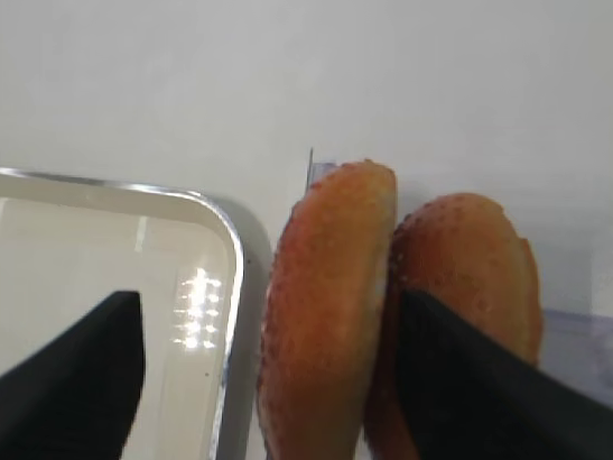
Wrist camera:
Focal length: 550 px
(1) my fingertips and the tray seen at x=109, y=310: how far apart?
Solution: Roughly 3.6 centimetres.
